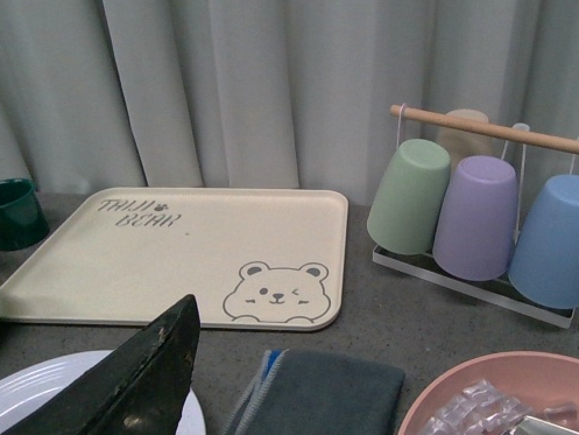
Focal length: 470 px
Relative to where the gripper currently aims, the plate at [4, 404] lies 29.5 cm left and 27.4 cm down.
